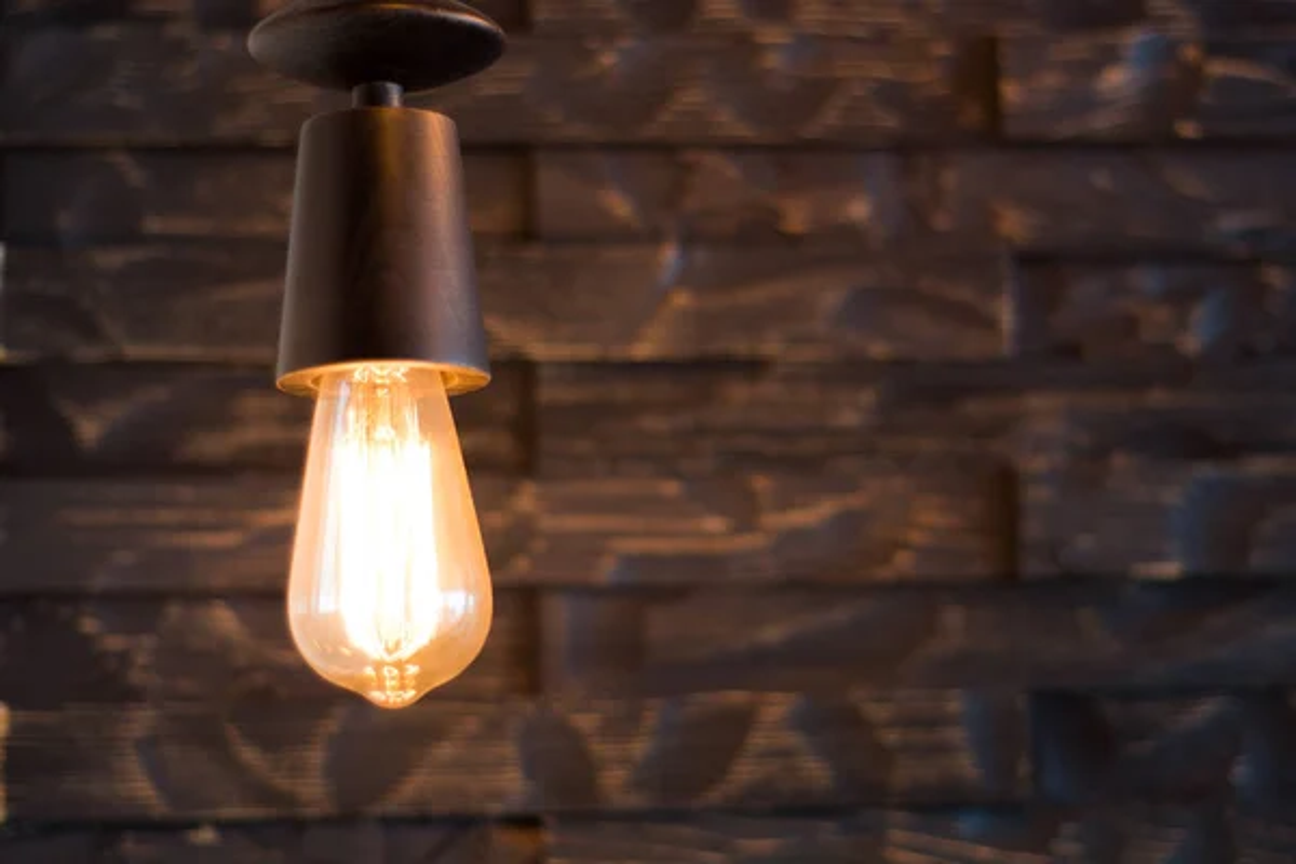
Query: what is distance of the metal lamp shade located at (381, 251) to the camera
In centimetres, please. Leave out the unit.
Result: 58.5
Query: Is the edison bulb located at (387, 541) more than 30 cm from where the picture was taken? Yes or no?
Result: yes
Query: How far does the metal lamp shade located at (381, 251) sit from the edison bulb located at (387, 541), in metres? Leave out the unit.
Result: 0.095
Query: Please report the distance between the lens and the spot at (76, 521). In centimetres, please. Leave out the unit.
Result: 77.1
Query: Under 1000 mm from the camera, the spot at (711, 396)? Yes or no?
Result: yes
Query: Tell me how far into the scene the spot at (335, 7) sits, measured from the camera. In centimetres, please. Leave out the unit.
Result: 57.5
